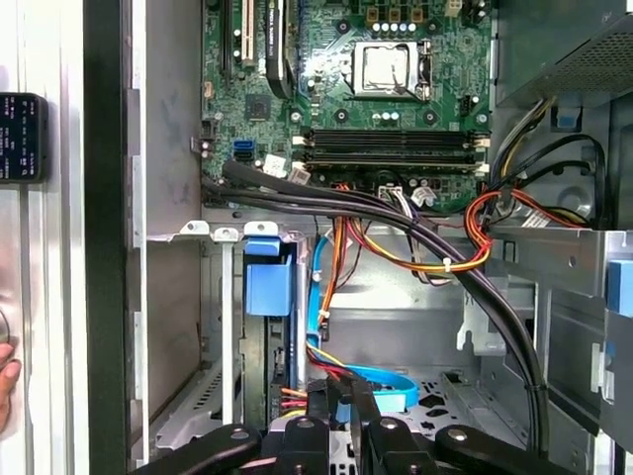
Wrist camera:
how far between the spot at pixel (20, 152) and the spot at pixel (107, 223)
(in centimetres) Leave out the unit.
24.3
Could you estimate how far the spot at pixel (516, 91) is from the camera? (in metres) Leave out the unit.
0.299
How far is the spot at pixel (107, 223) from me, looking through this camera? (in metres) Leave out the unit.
0.183
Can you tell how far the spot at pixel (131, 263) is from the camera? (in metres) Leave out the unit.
0.189
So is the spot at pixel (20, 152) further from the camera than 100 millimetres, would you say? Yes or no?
Yes
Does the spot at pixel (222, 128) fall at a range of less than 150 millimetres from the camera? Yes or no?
No
